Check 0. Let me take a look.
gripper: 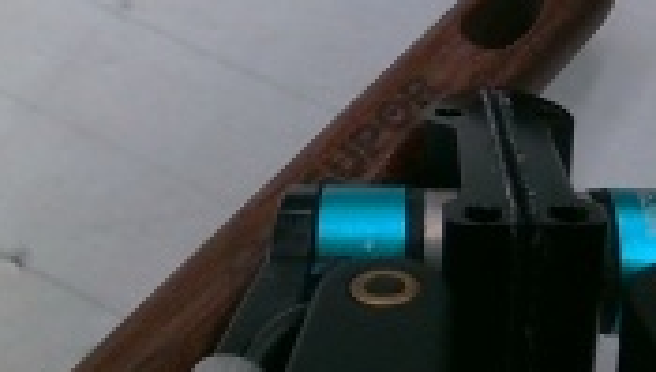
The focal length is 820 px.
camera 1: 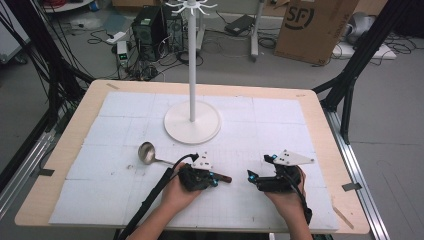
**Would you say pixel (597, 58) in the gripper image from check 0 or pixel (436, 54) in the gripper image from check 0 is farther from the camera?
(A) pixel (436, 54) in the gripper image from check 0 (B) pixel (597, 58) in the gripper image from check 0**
(B)

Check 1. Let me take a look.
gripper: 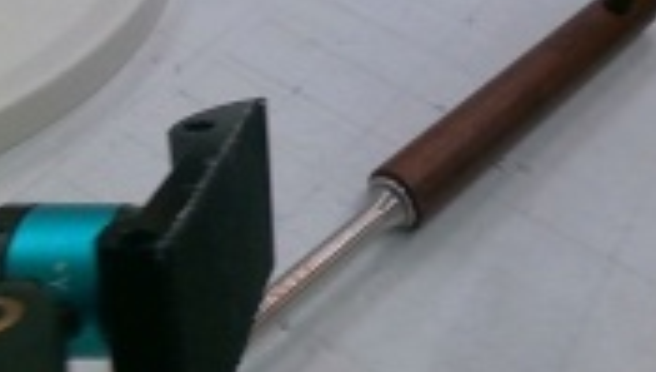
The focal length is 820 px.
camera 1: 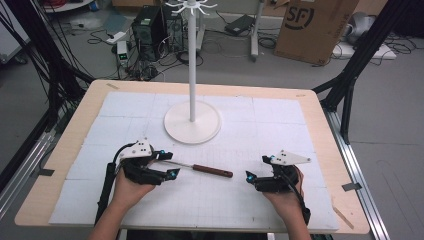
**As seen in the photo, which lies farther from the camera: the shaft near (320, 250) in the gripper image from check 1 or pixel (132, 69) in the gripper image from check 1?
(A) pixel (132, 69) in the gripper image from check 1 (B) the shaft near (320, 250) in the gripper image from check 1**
(A)

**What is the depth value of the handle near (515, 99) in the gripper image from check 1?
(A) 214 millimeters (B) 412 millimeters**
(A)

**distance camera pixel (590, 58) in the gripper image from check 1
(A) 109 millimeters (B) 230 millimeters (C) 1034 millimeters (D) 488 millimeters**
(B)

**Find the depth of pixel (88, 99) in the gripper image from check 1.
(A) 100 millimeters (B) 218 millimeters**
(B)

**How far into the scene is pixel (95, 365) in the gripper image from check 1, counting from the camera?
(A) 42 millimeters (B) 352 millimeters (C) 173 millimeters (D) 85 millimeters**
(C)

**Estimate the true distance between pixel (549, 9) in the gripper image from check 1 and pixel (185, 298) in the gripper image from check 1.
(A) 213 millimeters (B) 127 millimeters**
(A)

